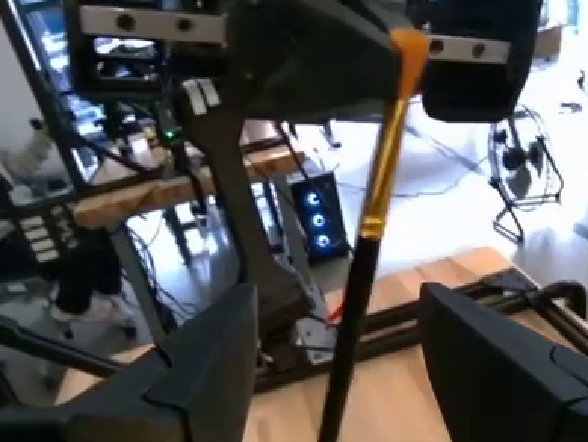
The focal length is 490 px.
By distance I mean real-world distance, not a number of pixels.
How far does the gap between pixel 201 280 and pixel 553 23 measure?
427.2 centimetres

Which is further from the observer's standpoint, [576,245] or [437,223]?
[437,223]

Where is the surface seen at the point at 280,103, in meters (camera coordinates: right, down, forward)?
(-0.005, -0.041, 0.172)

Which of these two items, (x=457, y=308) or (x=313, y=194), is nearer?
(x=457, y=308)

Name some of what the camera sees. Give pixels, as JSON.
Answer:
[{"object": "paintbrush", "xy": [383, 167]}]

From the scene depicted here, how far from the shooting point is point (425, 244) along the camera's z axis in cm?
254.7

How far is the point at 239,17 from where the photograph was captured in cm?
16.5

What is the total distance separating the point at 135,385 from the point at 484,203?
297.4 cm

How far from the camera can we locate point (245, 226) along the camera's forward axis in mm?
601

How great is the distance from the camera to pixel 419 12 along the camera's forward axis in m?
0.182

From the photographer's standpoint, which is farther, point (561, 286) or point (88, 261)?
point (88, 261)

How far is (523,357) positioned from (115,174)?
73.51 inches

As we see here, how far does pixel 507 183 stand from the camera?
246.3 cm

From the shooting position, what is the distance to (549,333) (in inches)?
25.54

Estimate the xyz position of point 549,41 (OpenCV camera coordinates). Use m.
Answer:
(2.511, -1.761, 4.769)

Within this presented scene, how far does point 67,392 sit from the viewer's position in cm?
75.3

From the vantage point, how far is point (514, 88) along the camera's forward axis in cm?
21.5

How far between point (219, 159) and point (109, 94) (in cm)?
39.3
